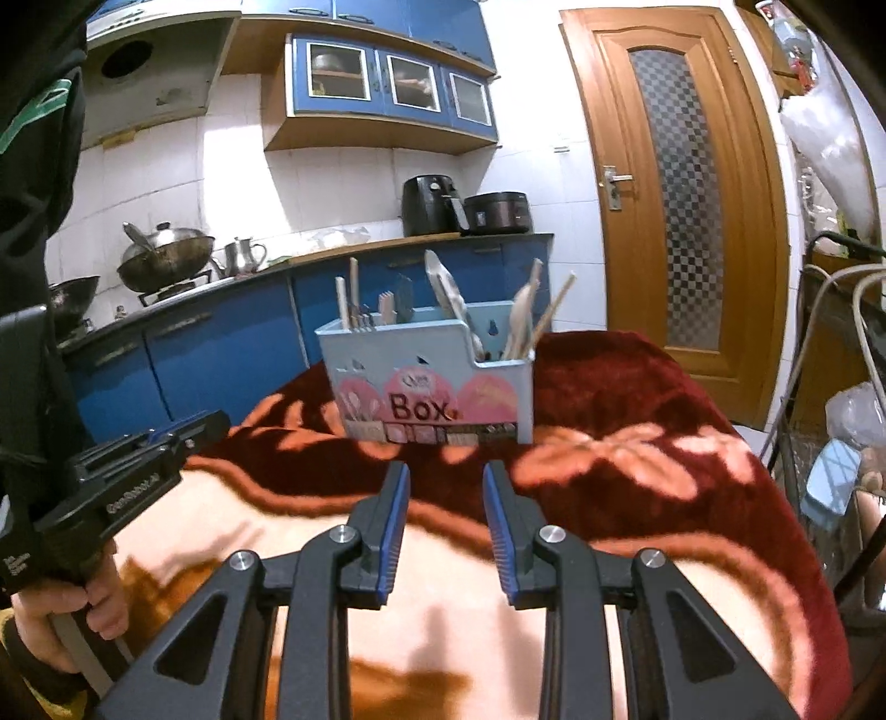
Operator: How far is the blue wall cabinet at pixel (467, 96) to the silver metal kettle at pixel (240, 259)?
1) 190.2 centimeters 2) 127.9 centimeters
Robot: 2
